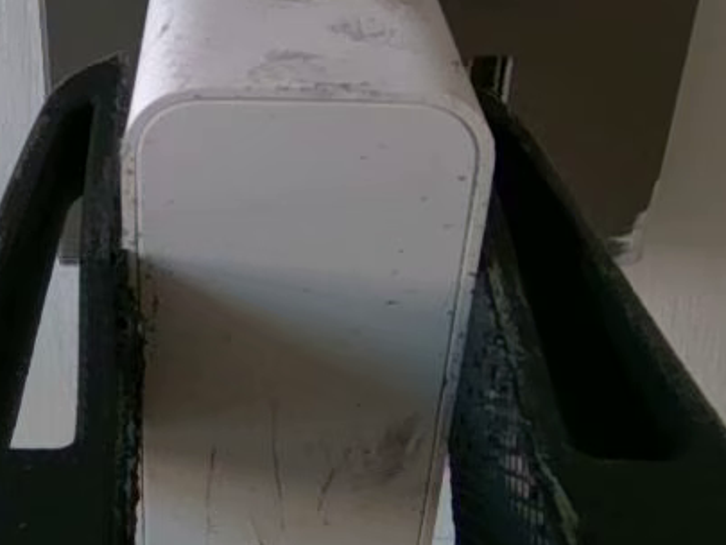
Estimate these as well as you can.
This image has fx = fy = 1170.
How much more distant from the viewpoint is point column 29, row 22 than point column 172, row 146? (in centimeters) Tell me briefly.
6.2 cm more distance.

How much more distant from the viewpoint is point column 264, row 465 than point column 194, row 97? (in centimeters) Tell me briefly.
2.1 cm more distance.

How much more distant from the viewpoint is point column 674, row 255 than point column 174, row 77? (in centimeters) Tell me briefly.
8.9 cm more distance.

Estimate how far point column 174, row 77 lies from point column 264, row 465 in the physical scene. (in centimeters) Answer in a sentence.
The distance is about 3.8 cm.

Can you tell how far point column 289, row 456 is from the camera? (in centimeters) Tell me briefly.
Looks like 10.9 cm.

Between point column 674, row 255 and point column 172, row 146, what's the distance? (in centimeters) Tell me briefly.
Around 10.8 cm.

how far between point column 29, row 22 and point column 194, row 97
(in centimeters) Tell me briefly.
Roughly 7.4 cm.

